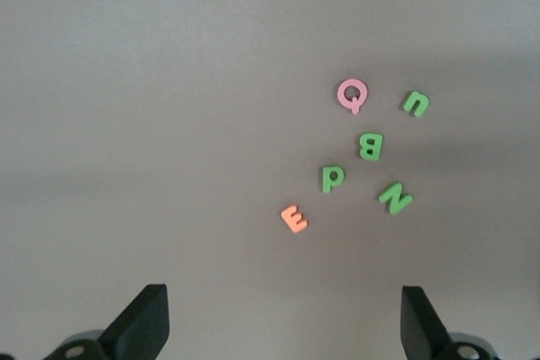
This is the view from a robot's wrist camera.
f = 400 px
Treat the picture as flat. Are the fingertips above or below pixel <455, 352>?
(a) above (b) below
(a)
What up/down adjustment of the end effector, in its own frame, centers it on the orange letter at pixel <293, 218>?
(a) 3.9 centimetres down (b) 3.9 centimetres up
(a)
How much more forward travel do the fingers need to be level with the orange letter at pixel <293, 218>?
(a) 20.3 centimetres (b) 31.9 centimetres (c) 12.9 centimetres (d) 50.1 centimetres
(b)
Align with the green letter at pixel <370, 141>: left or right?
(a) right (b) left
(a)
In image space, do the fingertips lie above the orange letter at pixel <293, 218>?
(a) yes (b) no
(b)
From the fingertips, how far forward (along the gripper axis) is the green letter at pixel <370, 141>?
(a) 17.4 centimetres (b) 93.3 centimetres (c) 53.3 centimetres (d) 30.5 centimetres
(d)
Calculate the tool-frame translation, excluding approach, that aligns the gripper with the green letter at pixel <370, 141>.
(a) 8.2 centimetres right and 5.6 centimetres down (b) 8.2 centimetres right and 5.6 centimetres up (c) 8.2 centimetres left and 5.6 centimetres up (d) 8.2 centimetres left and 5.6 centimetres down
(b)
